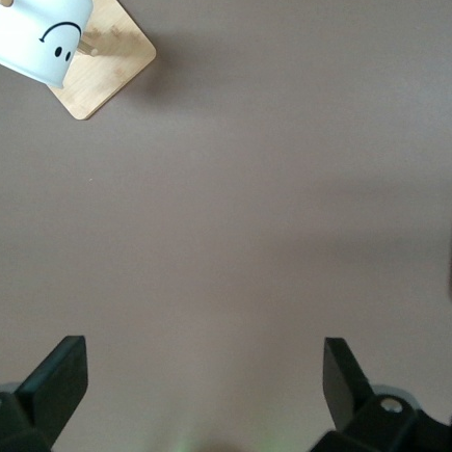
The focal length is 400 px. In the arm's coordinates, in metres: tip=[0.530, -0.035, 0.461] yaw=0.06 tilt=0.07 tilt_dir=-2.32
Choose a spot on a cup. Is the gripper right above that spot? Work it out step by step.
Cup: at (32, 35)
Going straight down, the gripper lands at: (239, 206)
Error right in the image: about -0.155 m
Error up in the image: about 0.181 m
Image right, in the arm's axes = (cos(yaw), sin(yaw)) = (cos(0.06), sin(0.06)) = (0.998, 0.060)
Image up, in the arm's axes = (-sin(yaw), cos(yaw)) = (-0.060, 0.998)
Move = error right * image right + error up * image up = -0.155 * (0.998, 0.060) + 0.181 * (-0.060, 0.998) = (-0.166, 0.171) m
Goal = tip + move = (0.530, -0.035) + (-0.166, 0.171) = (0.364, 0.136) m
Length of the move = sqrt((-0.166)^2 + 0.171^2) = 0.238 m
Lined up (within 0.02 m)? 0.238 >= 0.02, so no
